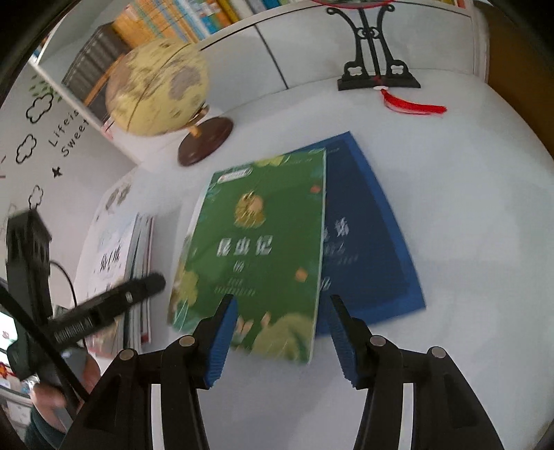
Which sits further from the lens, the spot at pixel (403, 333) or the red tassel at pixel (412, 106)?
the red tassel at pixel (412, 106)
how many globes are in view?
just one
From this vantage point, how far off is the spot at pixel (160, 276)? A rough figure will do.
about 16 centimeters
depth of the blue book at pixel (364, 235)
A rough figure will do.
about 18 centimeters
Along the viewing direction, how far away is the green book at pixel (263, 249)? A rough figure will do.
about 20 centimeters
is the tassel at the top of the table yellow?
no, it's red
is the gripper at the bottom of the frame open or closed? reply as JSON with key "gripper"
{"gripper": "open"}
